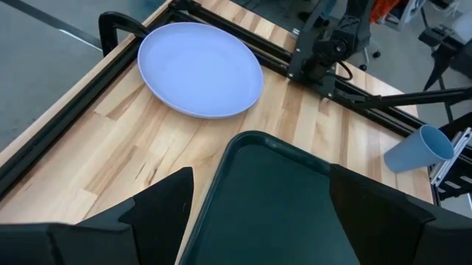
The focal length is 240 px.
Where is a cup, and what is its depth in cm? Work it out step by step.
Location: (425, 149)
Edges: (412, 134), (423, 166)
Apparent span = √((423 - 412)² + (166 - 134)²) = 34 px
Real span ≈ 7.1 cm
Distance from the camera = focal length · real span / apparent span = 240 · 7.1 / 34 = 50.1 cm
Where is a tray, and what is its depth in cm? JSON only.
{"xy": [268, 224], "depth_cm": 39.0}
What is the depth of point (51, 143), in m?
0.345
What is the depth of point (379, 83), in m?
0.710
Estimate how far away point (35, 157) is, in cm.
32.5
